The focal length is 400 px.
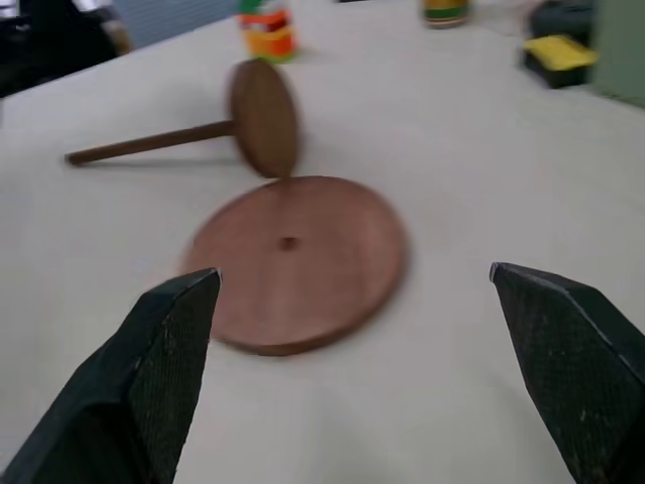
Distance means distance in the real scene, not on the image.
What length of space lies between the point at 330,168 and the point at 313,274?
0.401 feet

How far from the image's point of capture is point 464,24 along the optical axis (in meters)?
0.489

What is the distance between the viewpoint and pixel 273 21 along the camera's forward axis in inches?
18.88

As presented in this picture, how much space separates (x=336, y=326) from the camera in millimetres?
198

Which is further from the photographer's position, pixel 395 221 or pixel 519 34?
pixel 519 34

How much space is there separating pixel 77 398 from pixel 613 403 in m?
0.080

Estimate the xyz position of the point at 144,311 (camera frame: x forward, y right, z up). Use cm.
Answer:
(7.1, -3.1, -1.3)

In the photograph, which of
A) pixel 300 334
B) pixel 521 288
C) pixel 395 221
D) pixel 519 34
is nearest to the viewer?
pixel 521 288

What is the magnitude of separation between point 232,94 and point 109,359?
23.6 centimetres

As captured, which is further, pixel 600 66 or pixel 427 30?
pixel 427 30

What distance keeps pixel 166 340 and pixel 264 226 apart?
0.640 feet

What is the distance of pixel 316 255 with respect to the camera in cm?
23.3

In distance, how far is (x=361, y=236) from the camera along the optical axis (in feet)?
0.781

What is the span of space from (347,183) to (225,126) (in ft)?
0.333

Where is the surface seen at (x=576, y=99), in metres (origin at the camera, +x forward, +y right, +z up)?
(0.331, 0.220, 0.121)

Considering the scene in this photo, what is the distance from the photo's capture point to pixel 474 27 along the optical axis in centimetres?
47.9

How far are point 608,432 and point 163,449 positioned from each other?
7.2cm

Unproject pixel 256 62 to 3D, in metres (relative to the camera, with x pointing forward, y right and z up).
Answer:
(0.284, -0.043, 0.129)

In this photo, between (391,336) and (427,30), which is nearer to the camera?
(391,336)

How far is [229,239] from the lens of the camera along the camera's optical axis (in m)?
0.258

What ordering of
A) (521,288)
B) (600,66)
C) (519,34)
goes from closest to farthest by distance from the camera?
(521,288), (600,66), (519,34)

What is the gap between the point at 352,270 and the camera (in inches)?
8.69

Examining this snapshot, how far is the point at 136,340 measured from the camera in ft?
0.210
